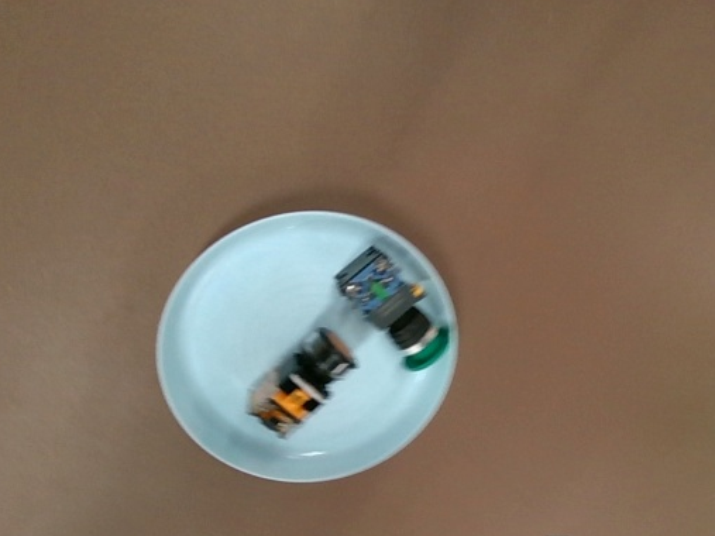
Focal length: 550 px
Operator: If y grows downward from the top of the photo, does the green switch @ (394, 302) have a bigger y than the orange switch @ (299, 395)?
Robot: No.
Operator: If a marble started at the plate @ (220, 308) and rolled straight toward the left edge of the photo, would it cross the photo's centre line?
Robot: No.
